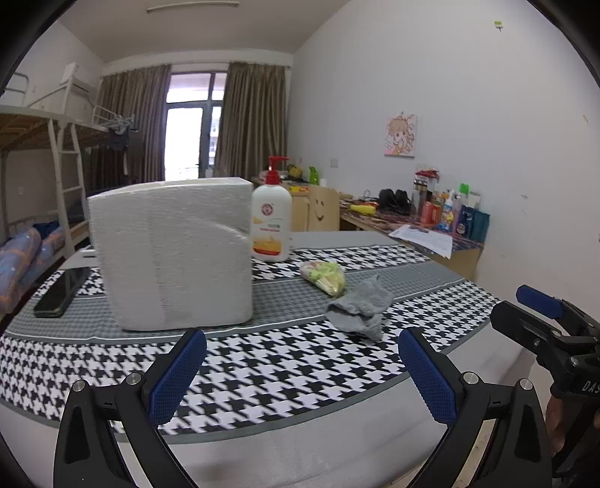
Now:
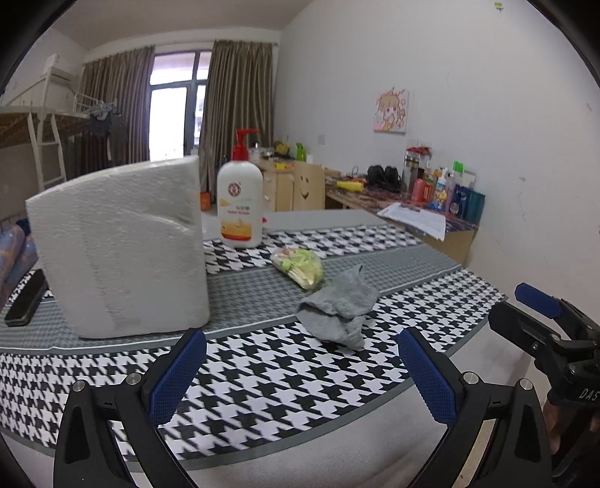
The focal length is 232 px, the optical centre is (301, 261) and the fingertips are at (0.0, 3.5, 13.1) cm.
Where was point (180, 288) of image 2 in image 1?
[233, 287]
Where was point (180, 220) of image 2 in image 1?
[240, 230]
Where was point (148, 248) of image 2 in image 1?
[210, 251]
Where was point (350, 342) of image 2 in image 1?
[372, 332]
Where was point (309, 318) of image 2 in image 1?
[335, 317]
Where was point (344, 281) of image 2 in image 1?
[363, 287]
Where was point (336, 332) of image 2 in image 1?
[359, 326]
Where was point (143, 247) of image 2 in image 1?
[206, 250]
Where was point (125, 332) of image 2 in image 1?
[172, 326]
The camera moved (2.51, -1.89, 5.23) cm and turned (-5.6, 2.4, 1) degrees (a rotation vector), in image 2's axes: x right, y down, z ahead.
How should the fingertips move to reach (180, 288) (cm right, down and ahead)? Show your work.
In image 1: (233, 287)
Lens distortion: too large to triangulate
Depth by eye ≈ 18.4 cm
Right of the camera ≈ -10.7 cm
Down from the camera ≈ 2.4 cm
From the fingertips = (right, down, depth) − fingertips = (-10.7, 2.4, 18.4) − (0.0, 3.5, 13.1) = (-10.7, -1.1, 5.3) cm
Between the fingers? no
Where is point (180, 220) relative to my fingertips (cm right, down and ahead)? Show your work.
In image 1: (240, 230)
Lens distortion: too large to triangulate
Depth by eye ≈ 16.2 cm
Right of the camera ≈ -9.6 cm
Down from the camera ≈ -3.2 cm
From the fingertips = (right, down, depth) − fingertips = (-9.6, -3.2, 16.2) − (0.0, 3.5, 13.1) = (-9.6, -6.7, 3.1) cm
Between the fingers? no
